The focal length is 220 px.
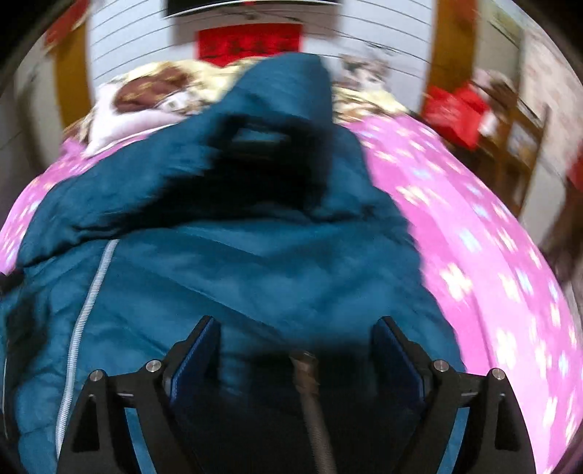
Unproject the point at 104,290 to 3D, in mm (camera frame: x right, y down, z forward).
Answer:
(-149, 24, 129)

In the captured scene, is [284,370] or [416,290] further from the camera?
[416,290]

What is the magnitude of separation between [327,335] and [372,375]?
36mm

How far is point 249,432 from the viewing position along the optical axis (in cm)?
8.4

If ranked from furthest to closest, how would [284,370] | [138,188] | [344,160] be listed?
1. [344,160]
2. [138,188]
3. [284,370]

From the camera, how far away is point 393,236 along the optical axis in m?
0.176

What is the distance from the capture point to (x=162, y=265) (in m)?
0.146

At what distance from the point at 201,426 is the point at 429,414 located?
99 mm

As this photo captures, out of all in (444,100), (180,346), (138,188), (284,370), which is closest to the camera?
(180,346)

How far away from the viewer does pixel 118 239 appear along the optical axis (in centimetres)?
17.4

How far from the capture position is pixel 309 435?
85 mm

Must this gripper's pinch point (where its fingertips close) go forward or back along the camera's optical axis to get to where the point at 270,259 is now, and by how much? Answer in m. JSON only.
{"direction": "forward", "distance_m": 0.028}

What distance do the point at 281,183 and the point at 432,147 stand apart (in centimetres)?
53.3

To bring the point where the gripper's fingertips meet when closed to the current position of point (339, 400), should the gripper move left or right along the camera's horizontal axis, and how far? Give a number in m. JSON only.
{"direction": "right", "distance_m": 0.023}

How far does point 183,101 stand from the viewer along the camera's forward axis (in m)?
0.516

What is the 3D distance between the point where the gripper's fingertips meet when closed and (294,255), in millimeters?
52

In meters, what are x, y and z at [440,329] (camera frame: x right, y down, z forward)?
(0.098, 0.047, 0.122)

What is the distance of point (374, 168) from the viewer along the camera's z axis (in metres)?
0.342

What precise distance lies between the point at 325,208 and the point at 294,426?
0.166 m

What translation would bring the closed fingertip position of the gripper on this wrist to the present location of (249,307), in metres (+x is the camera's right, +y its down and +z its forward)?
(-0.027, -0.008, 0.001)

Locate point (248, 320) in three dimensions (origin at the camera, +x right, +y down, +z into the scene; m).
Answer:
(-0.026, 0.035, 0.125)

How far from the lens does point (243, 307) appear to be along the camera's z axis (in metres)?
0.130

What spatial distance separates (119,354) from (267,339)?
3.72 inches

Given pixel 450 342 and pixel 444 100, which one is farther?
pixel 444 100

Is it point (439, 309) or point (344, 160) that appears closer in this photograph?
point (439, 309)

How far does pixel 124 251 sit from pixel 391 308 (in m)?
0.219

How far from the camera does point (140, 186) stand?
15.4cm
